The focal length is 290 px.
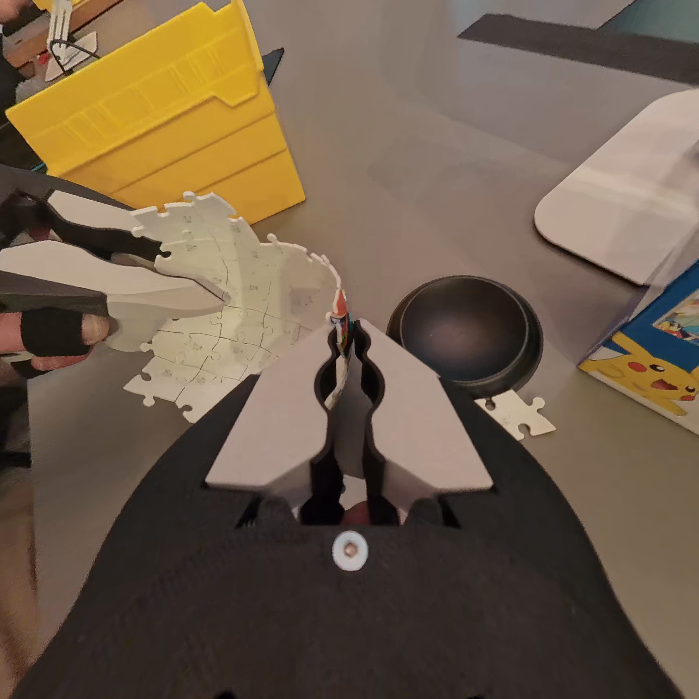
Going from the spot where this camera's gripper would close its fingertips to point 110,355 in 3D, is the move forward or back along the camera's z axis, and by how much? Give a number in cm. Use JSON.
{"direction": "forward", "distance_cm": 10.8}

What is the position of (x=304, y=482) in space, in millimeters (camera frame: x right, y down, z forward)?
(-11, 31, 69)

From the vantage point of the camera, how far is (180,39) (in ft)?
0.98

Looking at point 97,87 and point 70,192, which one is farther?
point 97,87

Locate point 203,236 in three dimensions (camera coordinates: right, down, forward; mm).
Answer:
(-79, -61, 158)

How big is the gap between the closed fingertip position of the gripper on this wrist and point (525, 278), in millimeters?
123

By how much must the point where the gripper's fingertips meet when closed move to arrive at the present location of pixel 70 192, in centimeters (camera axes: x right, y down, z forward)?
(-15.6, -7.3, 1.1)

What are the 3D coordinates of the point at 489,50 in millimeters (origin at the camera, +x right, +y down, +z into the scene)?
(145, -309, 303)

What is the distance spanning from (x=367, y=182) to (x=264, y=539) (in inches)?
11.33

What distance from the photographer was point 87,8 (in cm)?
95.3

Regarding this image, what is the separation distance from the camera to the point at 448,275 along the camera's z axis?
0.20 m

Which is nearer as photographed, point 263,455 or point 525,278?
point 263,455

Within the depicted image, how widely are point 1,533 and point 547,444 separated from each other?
1.269 feet

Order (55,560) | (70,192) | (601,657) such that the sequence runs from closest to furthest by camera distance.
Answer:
(601,657) < (70,192) < (55,560)

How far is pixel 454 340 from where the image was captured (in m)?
0.17

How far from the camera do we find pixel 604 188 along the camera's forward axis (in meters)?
0.20

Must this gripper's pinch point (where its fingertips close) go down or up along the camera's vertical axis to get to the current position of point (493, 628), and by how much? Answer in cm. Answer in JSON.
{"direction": "down", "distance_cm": 5.4}

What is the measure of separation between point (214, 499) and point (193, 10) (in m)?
0.45

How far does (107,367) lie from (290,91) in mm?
399

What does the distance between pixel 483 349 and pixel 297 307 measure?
10.9 cm

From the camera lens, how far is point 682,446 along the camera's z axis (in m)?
0.13

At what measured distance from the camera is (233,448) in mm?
71

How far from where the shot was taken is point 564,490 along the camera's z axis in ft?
0.46

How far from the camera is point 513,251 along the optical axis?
20.0cm

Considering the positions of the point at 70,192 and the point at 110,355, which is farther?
the point at 110,355

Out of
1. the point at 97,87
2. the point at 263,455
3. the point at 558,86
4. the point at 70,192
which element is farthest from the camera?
the point at 97,87

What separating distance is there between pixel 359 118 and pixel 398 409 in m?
0.35
